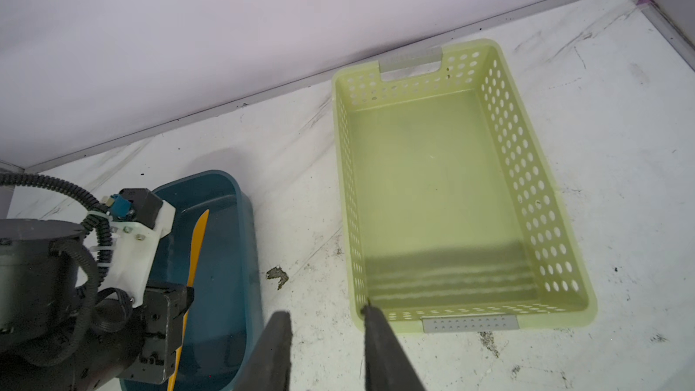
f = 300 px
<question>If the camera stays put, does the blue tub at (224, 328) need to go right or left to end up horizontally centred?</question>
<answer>Right.</answer>
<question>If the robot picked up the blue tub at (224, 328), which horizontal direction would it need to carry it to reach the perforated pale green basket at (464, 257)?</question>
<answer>Right.</answer>
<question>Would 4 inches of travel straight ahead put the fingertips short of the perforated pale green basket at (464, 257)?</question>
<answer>Yes.</answer>
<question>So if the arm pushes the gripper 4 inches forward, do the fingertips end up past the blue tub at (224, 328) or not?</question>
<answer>No.</answer>
